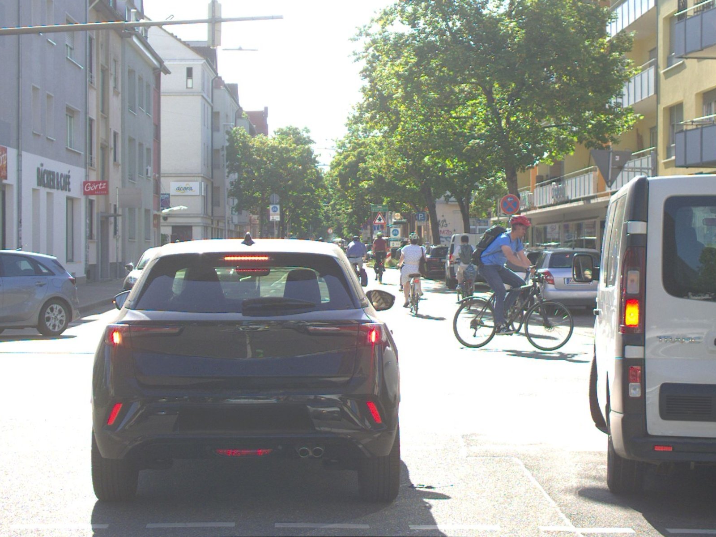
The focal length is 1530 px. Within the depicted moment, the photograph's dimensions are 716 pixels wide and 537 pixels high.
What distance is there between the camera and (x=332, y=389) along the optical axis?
826cm

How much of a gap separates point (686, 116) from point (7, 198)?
2242 centimetres

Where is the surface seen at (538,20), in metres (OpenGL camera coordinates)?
(5.25, 7.18, -44.72)

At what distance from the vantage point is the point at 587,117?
44.2m

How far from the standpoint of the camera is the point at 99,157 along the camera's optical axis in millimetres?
51214

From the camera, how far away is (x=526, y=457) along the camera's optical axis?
11.0 metres

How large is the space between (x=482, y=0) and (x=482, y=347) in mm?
23610

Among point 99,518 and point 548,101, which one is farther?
point 548,101

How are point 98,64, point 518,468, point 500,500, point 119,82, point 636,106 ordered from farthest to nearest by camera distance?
point 119,82
point 98,64
point 636,106
point 518,468
point 500,500

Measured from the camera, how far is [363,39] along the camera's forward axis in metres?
76.3

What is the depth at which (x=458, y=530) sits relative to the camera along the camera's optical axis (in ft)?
26.9

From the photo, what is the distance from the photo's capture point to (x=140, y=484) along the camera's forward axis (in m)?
8.61

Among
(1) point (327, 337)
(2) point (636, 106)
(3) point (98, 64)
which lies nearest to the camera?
(1) point (327, 337)

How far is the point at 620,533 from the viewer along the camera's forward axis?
8253 mm

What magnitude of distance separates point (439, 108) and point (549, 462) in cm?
3689

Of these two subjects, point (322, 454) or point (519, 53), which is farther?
point (519, 53)

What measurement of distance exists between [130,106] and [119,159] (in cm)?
368

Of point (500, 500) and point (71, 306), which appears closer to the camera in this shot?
point (500, 500)

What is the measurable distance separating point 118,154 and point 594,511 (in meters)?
49.9

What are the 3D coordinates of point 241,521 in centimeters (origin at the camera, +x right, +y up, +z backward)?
(-64, -138, -841)

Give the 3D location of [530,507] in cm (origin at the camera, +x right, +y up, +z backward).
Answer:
(100, -138, -892)

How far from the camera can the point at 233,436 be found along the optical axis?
835 centimetres

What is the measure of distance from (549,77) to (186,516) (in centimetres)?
3331
